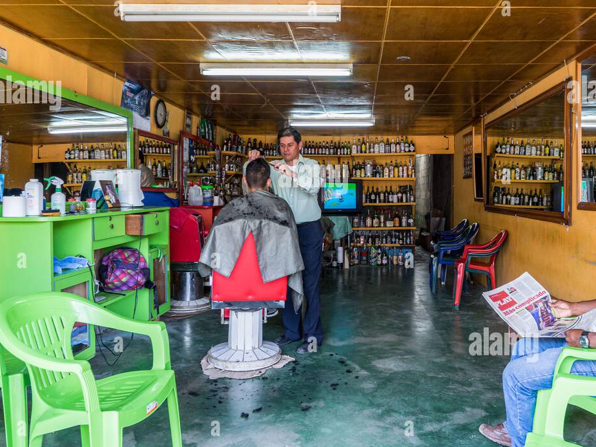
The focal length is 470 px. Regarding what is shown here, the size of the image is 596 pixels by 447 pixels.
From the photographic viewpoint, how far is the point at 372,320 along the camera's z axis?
15.0 feet

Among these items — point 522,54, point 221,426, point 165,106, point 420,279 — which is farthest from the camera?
point 420,279

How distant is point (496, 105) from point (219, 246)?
14.8ft

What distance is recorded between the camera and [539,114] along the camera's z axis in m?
5.08

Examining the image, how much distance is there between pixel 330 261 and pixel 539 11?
582 centimetres

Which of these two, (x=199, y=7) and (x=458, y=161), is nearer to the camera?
(x=199, y=7)

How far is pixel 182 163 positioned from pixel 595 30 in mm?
4689

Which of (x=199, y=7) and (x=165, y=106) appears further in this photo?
(x=165, y=106)

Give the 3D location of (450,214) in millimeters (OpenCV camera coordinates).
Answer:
(3223, -187, 9805)

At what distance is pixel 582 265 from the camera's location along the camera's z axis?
3677mm

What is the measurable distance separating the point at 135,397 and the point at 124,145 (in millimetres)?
3534

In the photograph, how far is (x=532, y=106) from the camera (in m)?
4.83

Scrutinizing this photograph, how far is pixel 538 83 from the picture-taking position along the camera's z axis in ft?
15.2

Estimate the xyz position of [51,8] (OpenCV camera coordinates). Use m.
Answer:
(-1.54, -1.35, 2.95)

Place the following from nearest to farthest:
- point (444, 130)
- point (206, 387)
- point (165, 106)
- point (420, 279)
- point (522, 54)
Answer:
point (206, 387) → point (522, 54) → point (165, 106) → point (420, 279) → point (444, 130)

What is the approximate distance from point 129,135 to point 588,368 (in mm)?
4401

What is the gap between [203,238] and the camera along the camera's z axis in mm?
5253

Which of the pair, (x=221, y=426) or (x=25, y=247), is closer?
(x=221, y=426)

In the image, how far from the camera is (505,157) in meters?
6.40

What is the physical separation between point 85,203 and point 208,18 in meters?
1.85

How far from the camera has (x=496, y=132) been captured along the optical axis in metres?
6.39

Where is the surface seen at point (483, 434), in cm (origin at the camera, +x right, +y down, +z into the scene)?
(93, 105, 234)

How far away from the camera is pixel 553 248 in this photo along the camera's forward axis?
4.28 meters
